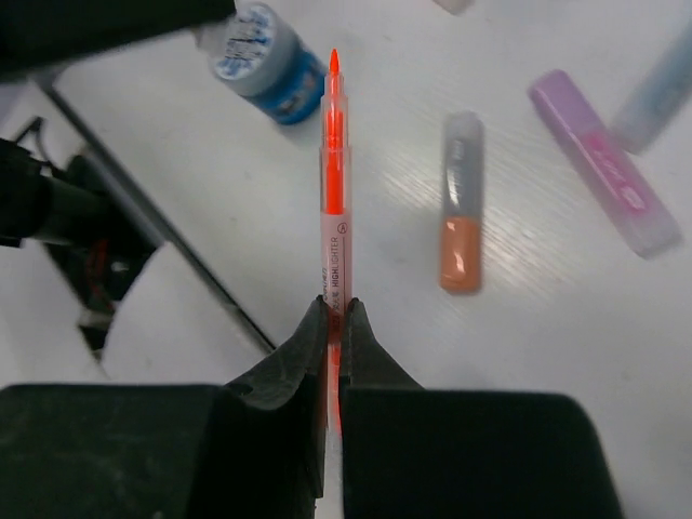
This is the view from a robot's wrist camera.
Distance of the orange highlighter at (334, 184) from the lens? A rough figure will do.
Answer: Approximately 5 in.
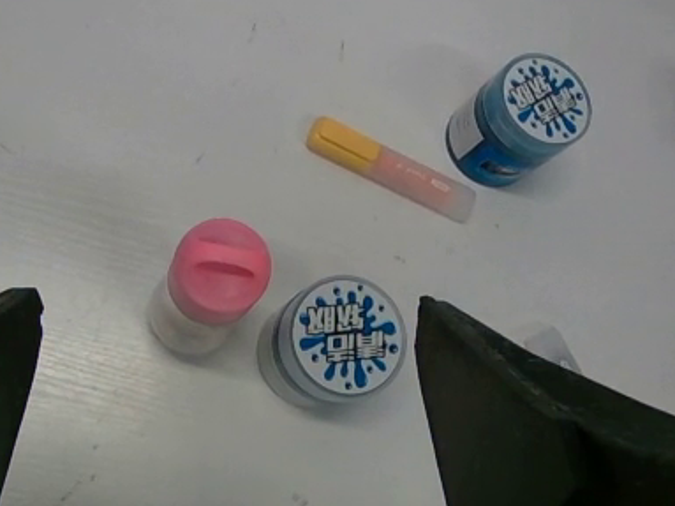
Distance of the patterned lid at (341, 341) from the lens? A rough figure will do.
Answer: Approximately 14 in.
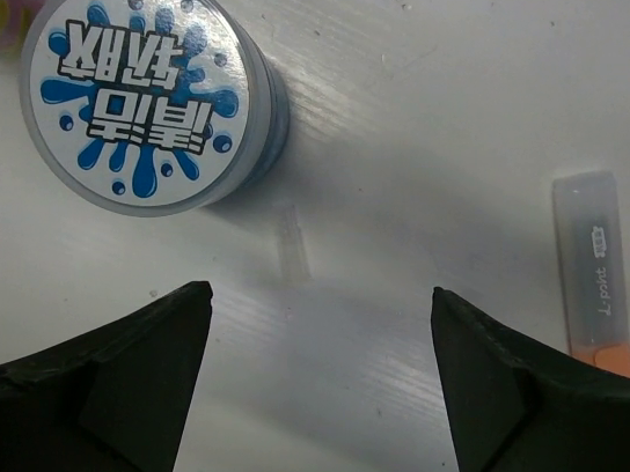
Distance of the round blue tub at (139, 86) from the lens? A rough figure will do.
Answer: Approximately 5 in.
